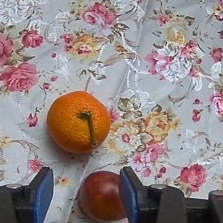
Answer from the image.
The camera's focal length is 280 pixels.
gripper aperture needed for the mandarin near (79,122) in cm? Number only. 4
